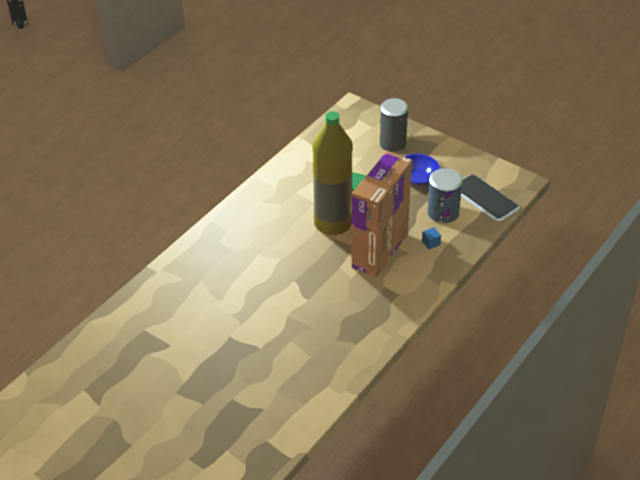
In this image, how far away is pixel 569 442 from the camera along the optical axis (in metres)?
2.935

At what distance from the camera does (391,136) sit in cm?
280.7

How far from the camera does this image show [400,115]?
2.765 metres

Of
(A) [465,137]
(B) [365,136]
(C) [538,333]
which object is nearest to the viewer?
(C) [538,333]

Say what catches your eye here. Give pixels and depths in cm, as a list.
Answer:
- box [380, 213]: 242.4 cm
- bottle [332, 177]: 252.1 cm

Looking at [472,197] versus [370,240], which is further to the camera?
[472,197]

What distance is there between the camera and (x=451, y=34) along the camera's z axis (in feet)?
15.665

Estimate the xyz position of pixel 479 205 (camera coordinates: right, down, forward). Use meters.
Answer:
(0.370, -0.080, 2.697)

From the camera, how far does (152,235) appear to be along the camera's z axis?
12.970 feet

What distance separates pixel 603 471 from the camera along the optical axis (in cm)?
325.6

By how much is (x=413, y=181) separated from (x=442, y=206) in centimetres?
13.0

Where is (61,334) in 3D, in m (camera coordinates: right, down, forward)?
(-0.810, 0.296, 3.642)

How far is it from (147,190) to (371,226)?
71.75 inches

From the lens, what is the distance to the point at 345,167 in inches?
98.99

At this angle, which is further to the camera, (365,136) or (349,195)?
(365,136)

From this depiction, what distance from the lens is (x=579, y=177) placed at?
4138 millimetres

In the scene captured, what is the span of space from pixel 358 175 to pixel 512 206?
367mm

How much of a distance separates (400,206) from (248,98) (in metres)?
2.068
